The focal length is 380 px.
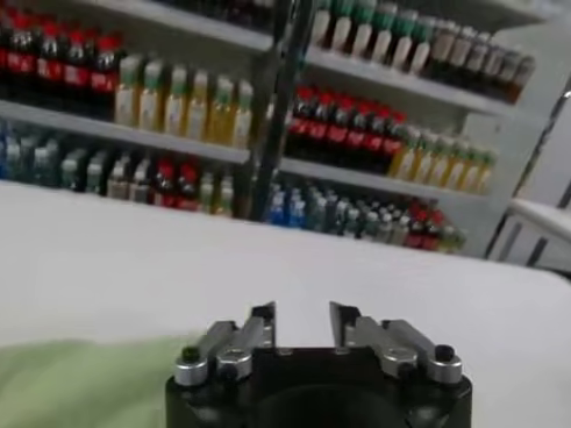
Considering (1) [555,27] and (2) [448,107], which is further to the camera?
(2) [448,107]

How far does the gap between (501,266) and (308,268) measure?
1.354ft

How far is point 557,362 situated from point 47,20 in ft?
4.848

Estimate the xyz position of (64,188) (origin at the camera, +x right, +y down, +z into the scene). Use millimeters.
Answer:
(-712, -80, 1222)

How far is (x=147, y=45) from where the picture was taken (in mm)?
1377

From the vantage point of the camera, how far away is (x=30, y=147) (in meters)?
1.208

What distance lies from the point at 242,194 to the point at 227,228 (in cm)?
77.2

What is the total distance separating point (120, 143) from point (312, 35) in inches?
31.01

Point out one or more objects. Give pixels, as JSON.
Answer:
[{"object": "green fabric", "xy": [37, 379]}]

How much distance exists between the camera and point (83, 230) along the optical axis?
0.462 metres

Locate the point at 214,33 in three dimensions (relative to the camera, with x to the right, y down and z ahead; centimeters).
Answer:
(-20.9, -53.2, 113.2)

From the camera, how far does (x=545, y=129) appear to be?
136.3 centimetres

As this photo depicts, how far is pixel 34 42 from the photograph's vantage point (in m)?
1.072

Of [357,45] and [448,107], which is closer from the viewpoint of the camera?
[357,45]

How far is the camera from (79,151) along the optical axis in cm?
130.6

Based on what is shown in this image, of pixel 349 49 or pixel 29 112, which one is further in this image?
pixel 349 49

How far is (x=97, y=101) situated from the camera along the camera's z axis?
1.165 meters

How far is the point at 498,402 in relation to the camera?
37.9 cm
